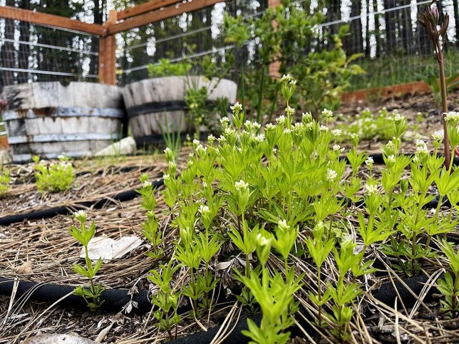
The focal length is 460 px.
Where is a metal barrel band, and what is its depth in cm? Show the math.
Pixel: (62, 137)
Edges: (8, 140), (120, 136)
Size in the image = √((120 - 8)² + (140 - 136)²) = 112 px
Physical size ≈ 63.1 cm
Depth = focal length × physical size / size in the image = 460 × 63.1 / 112 = 259.2 cm
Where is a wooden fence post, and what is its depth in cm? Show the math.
Pixel: (108, 54)
Edges: (106, 83), (111, 10)
Size in the image = √((111 - 106)² + (83 - 10)²) = 73 px
Physical size ≈ 54.1 cm
Depth = focal length × physical size / size in the image = 460 × 54.1 / 73 = 340.9 cm
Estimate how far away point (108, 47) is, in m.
3.38
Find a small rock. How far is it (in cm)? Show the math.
Pixel: (119, 148)
Edges: (94, 155), (135, 143)
Size in the image = √((135 - 94)² + (155 - 143)²) = 43 px
Physical size ≈ 23.8 cm
Depth = focal length × physical size / size in the image = 460 × 23.8 / 43 = 254.6 cm
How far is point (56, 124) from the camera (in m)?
2.55
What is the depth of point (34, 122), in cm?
253.3
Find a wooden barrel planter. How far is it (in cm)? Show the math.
Pixel: (167, 104)
Edges: (128, 117), (235, 83)
Size in the image = √((235 - 128)² + (117 - 83)²) = 112 px
Physical size ≈ 63.9 cm
Depth = focal length × physical size / size in the image = 460 × 63.9 / 112 = 262.4 cm
